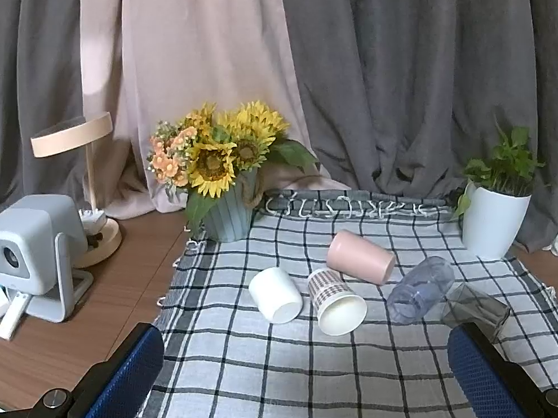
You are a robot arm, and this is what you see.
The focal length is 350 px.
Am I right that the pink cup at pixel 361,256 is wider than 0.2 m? no
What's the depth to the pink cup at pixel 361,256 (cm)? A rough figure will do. about 58 cm
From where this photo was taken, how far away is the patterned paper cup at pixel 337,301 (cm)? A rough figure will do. about 48 cm
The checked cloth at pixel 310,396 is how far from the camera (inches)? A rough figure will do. about 16 in
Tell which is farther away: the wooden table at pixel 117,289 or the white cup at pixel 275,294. the wooden table
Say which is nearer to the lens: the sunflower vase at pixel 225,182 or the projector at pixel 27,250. the projector
